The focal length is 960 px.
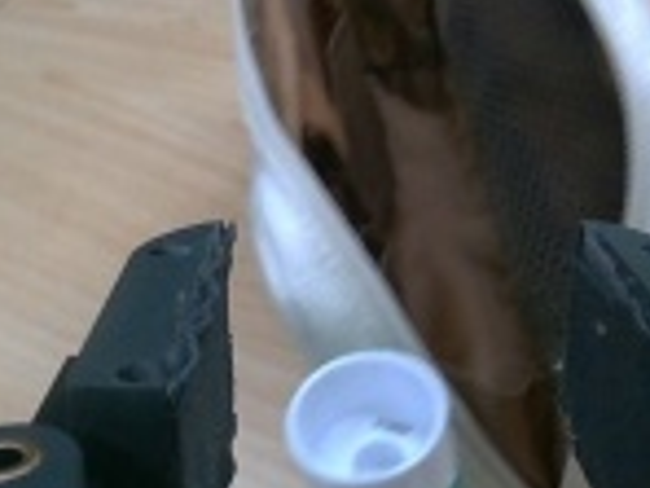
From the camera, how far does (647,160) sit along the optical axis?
16.7 cm

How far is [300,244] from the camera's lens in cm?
17.4

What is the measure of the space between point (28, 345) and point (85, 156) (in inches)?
4.06

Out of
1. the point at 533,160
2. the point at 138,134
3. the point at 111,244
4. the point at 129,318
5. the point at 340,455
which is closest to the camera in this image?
the point at 129,318

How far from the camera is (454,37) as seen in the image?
0.292 m

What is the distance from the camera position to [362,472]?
0.147 m

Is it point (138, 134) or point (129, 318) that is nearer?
point (129, 318)

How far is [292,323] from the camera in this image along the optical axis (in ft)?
0.581

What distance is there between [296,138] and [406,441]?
0.240 feet

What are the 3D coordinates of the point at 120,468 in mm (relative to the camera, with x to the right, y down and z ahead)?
(-16, 17, 72)

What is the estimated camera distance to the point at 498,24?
26.6 cm

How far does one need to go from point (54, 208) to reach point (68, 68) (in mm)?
108

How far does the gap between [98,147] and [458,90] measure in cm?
17.1

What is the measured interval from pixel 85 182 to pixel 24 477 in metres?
0.323

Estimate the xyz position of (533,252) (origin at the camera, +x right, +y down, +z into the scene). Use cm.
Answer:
(4.7, 0.2, 21.8)

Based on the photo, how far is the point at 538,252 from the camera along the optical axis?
0.708 ft

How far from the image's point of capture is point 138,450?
0.236 ft

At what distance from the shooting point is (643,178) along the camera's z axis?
167 mm

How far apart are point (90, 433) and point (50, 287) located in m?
0.274

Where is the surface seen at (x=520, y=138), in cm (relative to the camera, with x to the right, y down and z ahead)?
(5.0, -2.7, 24.6)

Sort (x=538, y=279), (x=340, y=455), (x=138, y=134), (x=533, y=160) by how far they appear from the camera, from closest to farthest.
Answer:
(x=340, y=455), (x=538, y=279), (x=533, y=160), (x=138, y=134)

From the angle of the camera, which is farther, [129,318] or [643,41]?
[643,41]

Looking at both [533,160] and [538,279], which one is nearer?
[538,279]
